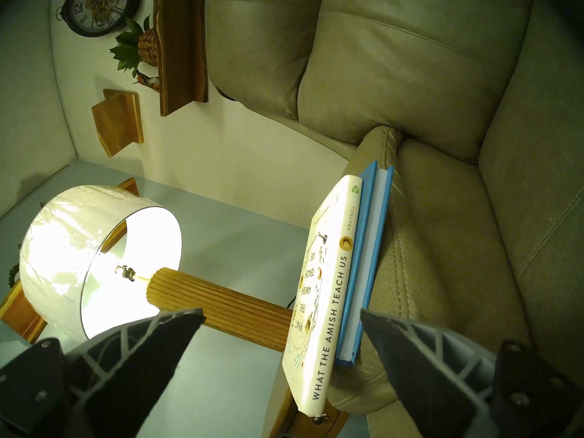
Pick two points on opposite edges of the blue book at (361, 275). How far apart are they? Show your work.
Actual size ~ 15.6 cm
Endpoints: (349, 366), (377, 167)
Size in the image = sqrt((377 - 349)**2 + (366 - 167)**2) = 201 px
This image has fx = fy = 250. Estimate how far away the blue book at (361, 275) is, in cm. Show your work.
Distance from the camera = focal length * actual size / size in the image = 250 * 15.6 / 201 = 19.4 cm
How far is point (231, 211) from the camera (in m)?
1.495
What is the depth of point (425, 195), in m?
0.285
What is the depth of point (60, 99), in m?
1.302
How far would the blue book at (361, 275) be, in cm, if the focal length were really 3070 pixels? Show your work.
Distance from the camera = focal length * actual size / size in the image = 3070 * 15.6 / 201 = 238.3 cm
